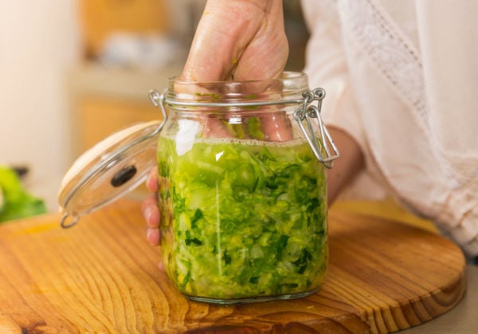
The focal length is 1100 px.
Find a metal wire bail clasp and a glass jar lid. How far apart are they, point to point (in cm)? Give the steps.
Metal wire bail clasp: pixel (309, 130), depth ≈ 71.7 cm
Glass jar lid: pixel (108, 170), depth ≈ 77.8 cm
Gap in the image plane ≈ 14.0 cm
Depth gap = 77.8 − 71.7 = 6.1 cm
Straight-line distance = √(gap in the image plane² + depth gap²) = √(14.0² + 6.1²) = 15.3 cm
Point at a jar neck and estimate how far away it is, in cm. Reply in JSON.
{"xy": [237, 89], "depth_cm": 69.6}
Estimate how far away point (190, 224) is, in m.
0.700
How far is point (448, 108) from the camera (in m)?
0.784
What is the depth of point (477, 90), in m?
0.771
